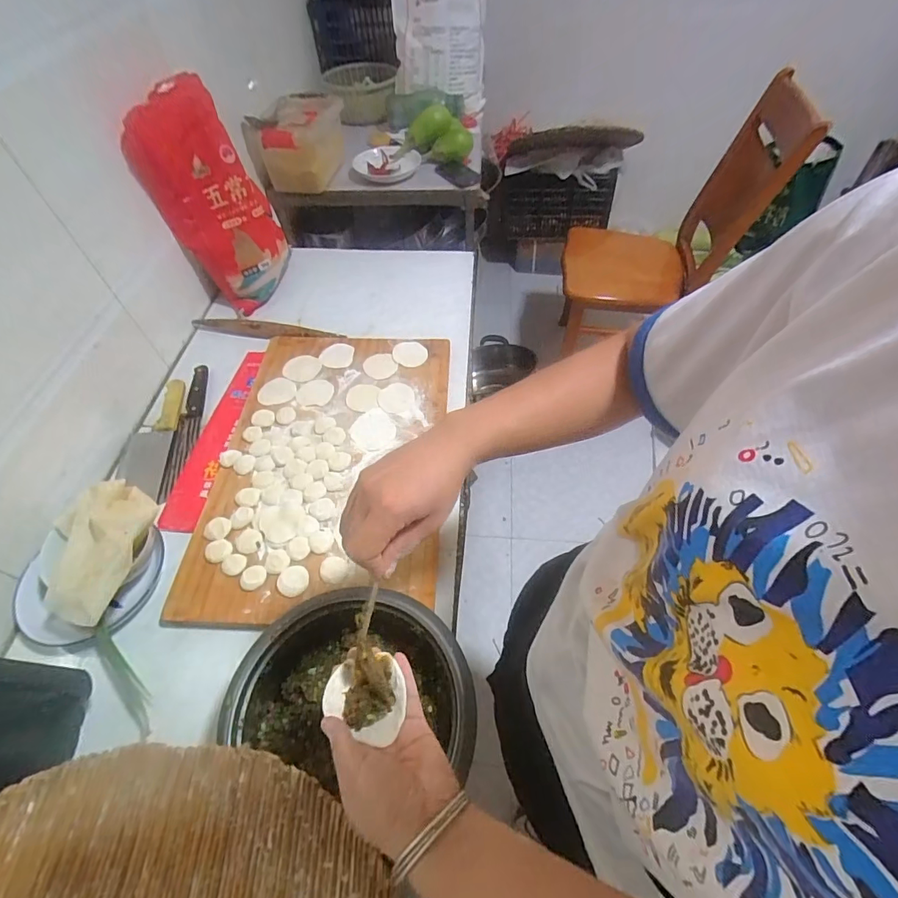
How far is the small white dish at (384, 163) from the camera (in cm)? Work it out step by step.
Edges: (351, 165), (420, 165)
Real size across the line of sight ≈ 20.9 cm
Size in pixels = 420 - 351 = 69 px
Focal length ≈ 450 px
Depth = focal length · real size / size in pixels = 450 · 20.9 / 69 = 136.3 cm
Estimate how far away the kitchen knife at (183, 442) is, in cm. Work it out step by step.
Edges: (207, 367), (162, 503)
Real size across the line of sight ≈ 26.3 cm
Size in pixels = √((207 - 162)² + (503 - 367)²) = 143 px
Depth = focal length · real size / size in pixels = 450 · 26.3 / 143 = 82.8 cm
